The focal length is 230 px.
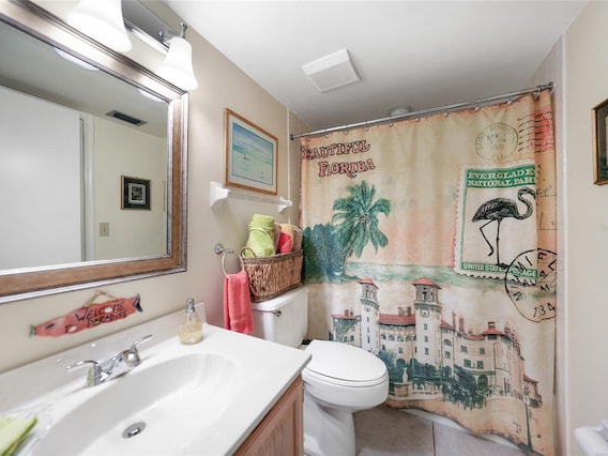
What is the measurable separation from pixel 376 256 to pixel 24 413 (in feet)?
4.89

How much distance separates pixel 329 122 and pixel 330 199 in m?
0.77

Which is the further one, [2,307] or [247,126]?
[247,126]

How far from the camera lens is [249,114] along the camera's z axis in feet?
4.42

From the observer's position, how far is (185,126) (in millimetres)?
955

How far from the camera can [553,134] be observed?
3.91 feet

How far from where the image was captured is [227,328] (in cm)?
107

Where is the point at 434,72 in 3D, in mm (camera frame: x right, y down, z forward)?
(739, -893, 1366)

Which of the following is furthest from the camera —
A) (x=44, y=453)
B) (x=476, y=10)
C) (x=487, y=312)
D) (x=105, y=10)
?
(x=487, y=312)

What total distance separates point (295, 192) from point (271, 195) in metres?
0.33

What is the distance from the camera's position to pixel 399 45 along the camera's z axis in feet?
3.82

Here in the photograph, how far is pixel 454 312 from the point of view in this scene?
1347mm

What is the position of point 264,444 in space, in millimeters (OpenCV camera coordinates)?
(-102, 550, 587)

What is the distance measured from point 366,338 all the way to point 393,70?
162 centimetres

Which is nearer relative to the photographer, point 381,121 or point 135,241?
point 135,241

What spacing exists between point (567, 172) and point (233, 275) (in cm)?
160

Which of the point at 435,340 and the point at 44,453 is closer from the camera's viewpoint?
the point at 44,453

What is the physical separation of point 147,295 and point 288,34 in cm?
129

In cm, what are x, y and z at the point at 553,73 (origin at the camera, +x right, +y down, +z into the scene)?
(122, -76, 119)

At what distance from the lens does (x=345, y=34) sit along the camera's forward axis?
3.59ft

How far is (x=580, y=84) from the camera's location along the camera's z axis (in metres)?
1.00

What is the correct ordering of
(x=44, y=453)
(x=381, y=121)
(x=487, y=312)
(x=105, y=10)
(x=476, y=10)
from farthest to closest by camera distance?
1. (x=381, y=121)
2. (x=487, y=312)
3. (x=476, y=10)
4. (x=105, y=10)
5. (x=44, y=453)

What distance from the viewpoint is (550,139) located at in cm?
118
